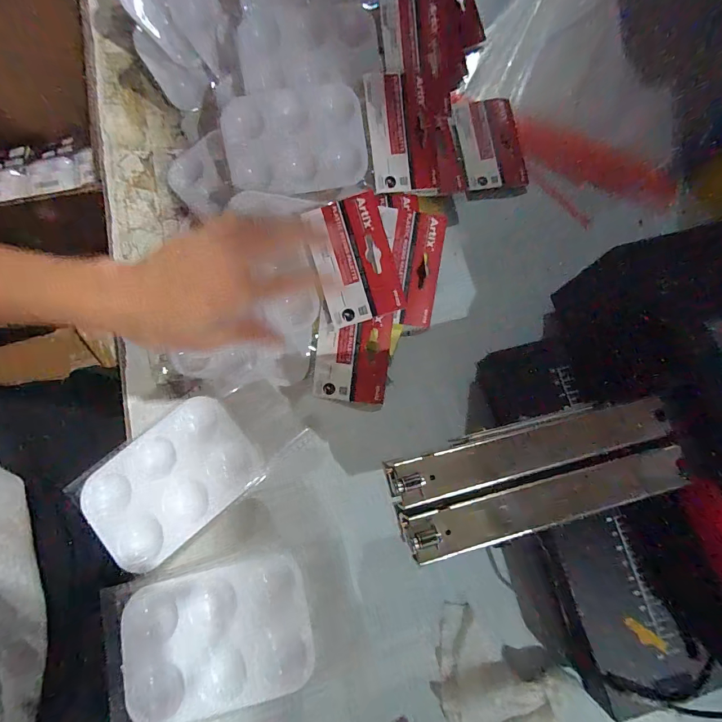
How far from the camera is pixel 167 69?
0.38 metres

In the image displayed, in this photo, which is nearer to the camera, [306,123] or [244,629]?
[244,629]

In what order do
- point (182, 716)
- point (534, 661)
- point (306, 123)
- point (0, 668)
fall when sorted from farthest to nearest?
point (306, 123), point (534, 661), point (182, 716), point (0, 668)

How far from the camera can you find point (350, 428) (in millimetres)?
333

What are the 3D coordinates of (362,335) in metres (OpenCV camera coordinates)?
(0.001, -0.022, 0.325)

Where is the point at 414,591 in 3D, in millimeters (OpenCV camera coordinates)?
(43, 184, 299)

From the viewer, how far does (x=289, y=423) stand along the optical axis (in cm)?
33.4

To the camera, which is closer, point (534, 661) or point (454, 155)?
point (534, 661)

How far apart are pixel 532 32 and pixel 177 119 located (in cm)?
41.4

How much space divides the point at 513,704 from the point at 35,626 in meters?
0.35

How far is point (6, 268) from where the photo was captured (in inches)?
9.44

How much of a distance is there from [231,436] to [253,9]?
369mm

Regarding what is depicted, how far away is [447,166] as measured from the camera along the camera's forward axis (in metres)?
0.37

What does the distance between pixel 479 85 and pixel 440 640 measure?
542 mm

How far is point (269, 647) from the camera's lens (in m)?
0.26

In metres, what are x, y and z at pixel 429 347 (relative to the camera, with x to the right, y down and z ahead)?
(0.064, -0.013, 0.352)

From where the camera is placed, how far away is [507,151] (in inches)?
15.40

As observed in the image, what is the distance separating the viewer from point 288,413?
0.33m

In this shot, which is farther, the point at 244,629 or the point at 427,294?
the point at 427,294

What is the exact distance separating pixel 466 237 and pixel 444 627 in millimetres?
346

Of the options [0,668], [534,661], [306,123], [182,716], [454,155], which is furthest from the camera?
[454,155]

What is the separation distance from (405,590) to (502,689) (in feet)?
0.31

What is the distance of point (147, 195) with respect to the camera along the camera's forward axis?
0.38m
